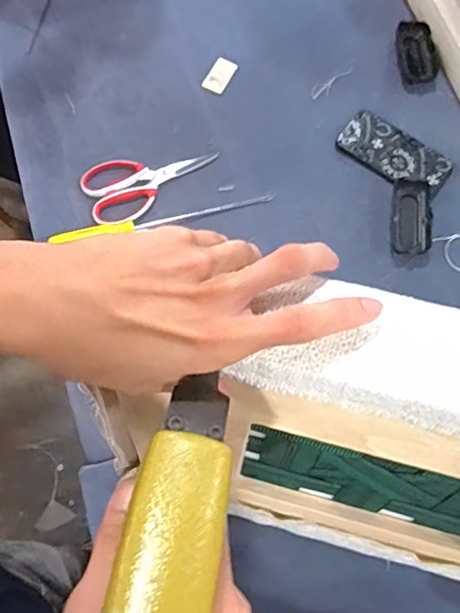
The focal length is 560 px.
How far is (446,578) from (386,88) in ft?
2.225

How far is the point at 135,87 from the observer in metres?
0.846

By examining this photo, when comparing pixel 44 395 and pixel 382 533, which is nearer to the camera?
pixel 382 533

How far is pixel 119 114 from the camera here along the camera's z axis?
830 mm

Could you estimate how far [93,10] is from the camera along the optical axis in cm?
90.1

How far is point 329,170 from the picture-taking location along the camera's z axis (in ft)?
2.680

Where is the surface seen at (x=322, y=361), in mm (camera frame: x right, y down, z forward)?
(48, 28, 289)

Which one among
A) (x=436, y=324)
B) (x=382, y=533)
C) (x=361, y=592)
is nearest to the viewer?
(x=436, y=324)

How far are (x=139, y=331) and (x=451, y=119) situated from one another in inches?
29.31

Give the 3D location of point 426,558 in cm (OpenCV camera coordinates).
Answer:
(20.2, 25.8, 57.8)

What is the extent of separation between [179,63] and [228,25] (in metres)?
0.104

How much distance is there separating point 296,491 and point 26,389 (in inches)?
42.76

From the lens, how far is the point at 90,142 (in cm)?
81.3

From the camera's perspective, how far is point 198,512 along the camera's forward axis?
0.814 ft

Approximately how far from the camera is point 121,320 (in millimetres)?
260

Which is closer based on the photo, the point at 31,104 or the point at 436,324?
the point at 436,324

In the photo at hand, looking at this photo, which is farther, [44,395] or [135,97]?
[44,395]

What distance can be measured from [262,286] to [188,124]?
0.602 m

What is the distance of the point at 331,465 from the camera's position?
0.467 m

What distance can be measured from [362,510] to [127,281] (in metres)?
0.397

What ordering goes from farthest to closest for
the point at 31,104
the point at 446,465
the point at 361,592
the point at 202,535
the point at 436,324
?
the point at 31,104
the point at 361,592
the point at 446,465
the point at 436,324
the point at 202,535

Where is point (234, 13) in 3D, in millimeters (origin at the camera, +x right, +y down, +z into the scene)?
(7, -473, 879)

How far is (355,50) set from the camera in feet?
2.842
